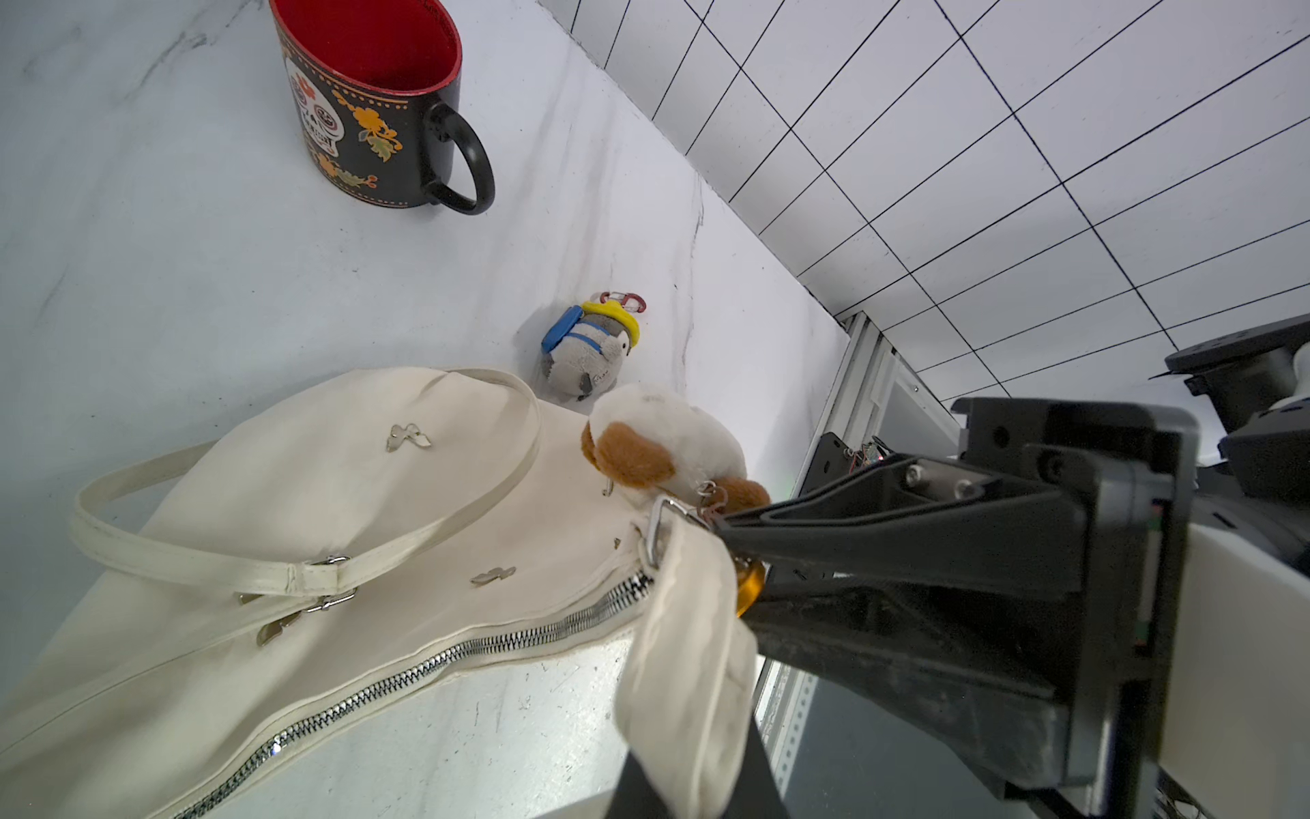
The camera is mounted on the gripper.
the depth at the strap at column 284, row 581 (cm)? 25.0cm
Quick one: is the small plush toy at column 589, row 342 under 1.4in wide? nope
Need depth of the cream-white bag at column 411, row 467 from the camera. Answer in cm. 31.7cm
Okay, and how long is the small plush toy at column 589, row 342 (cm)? 9.9cm
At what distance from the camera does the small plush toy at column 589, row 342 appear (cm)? 36.5cm
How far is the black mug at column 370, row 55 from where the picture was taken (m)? 0.317m
